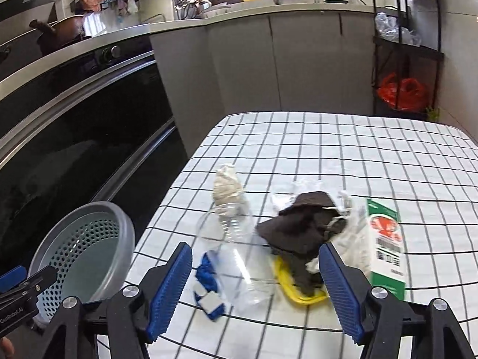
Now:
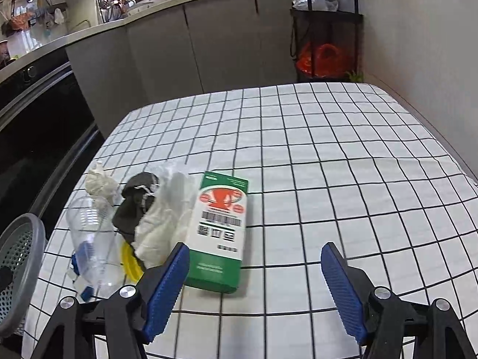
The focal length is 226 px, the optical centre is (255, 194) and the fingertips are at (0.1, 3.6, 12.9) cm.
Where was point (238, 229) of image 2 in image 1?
[400, 255]
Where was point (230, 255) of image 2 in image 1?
[399, 278]
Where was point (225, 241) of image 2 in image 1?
[394, 266]
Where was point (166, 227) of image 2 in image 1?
[351, 251]
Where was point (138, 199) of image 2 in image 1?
[321, 219]
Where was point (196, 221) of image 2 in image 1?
[374, 247]
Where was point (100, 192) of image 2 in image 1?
[231, 198]
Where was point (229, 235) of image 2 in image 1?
[396, 260]
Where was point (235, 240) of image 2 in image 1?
[400, 265]
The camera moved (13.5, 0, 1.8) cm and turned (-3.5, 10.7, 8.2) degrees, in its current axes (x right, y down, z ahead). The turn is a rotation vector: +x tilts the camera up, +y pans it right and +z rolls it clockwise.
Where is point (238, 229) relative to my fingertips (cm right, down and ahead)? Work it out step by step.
In image 1: (400, 255)
Lens distortion: too large to triangulate
Depth by eye ≈ 20.5 cm
Right of the camera = (x - centre x) · depth / focal length = (238 - 255) · 20.5 / 226 = -1.5 cm
Down from the camera = (y - centre y) · depth / focal length = (229 - 194) · 20.5 / 226 = 3.2 cm
Offset = (right, down, depth) - fingertips = (-1.5, 3.2, 20.5) - (0.1, 3.6, 12.9) = (-1.6, -0.4, 7.6) cm
Between the fingers? no
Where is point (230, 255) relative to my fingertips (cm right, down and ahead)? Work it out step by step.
In image 1: (399, 278)
Lens distortion: too large to triangulate
Depth by eye ≈ 18.6 cm
Right of the camera ≈ -2.1 cm
Down from the camera ≈ 5.2 cm
Offset = (right, down, depth) - fingertips = (-2.1, 5.2, 18.6) - (0.1, 3.6, 12.9) = (-2.2, 1.6, 5.7) cm
Between the fingers? no
